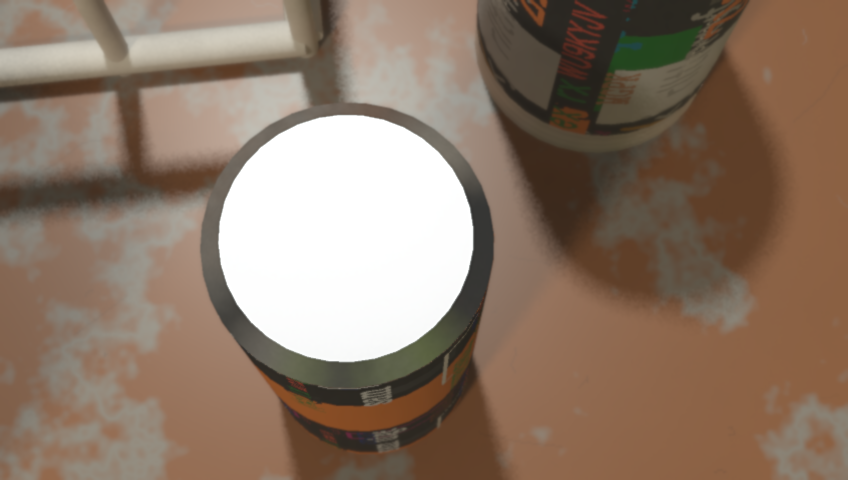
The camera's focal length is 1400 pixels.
| the can at x=352, y=270 depth value (inches) | 10 |
| estimated 3D distance, the can at x=352, y=270 to the spot at pixel x=641, y=16 (inches) | 4 |
| z offset the spot at pixel x=777, y=273 from the spot at pixel x=603, y=26 (inches) | 3 |
| the spot at pixel x=641, y=16 vs the spot at pixel x=381, y=382 closest | spot at pixel x=381, y=382 |
| the spot at pixel x=111, y=71 distance to camera (inches) | 15 |
| the spot at pixel x=381, y=382 to the spot at pixel x=111, y=71 straight line (inches) | 7 |
| range to the spot at pixel x=553, y=142 (inches) | 15 |
